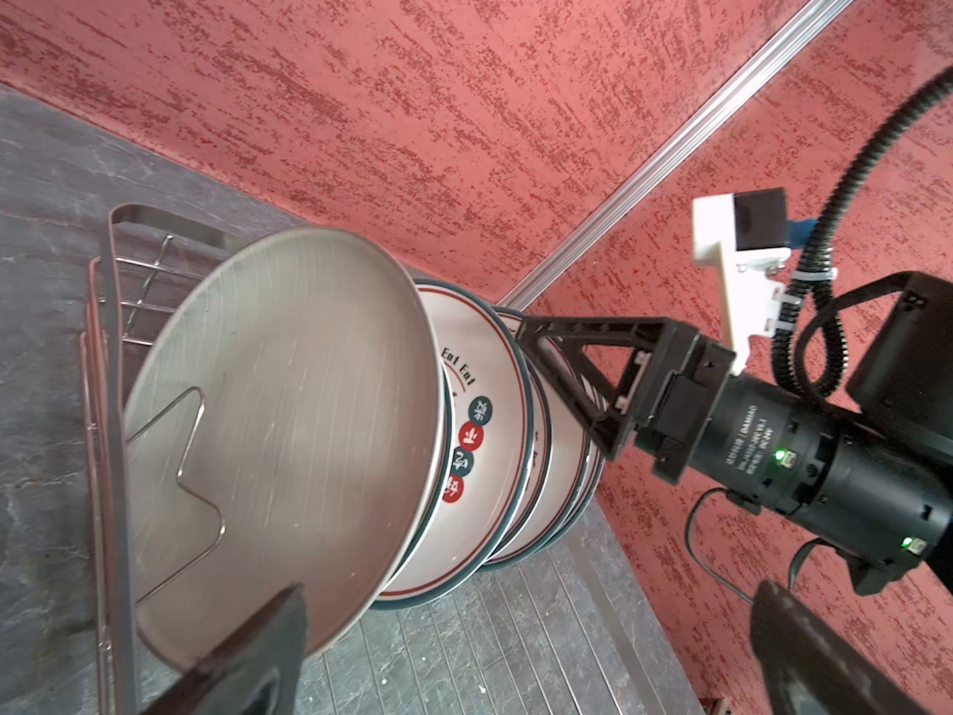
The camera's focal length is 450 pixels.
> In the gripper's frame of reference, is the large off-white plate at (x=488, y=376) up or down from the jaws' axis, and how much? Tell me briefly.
It's 5.8 cm down.
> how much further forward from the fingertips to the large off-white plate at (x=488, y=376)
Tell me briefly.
19.8 cm.
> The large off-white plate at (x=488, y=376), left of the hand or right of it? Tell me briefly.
Left!
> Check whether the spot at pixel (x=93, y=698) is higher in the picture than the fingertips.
No.
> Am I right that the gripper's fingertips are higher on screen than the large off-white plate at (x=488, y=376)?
No.
